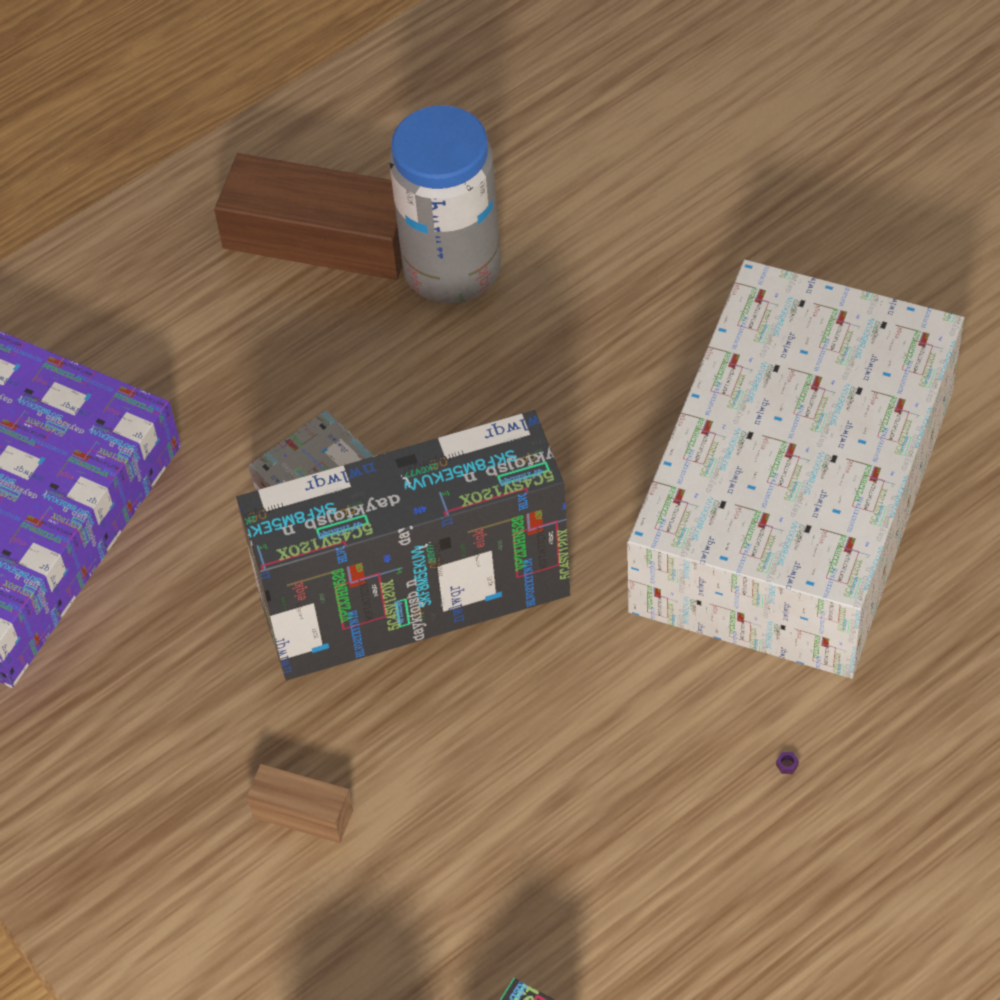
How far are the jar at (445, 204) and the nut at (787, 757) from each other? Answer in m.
0.45 meters
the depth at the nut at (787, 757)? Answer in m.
1.77 meters
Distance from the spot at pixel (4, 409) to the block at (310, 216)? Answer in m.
0.27 meters
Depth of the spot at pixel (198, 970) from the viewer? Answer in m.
1.71 meters
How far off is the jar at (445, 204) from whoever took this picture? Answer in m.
1.89 meters
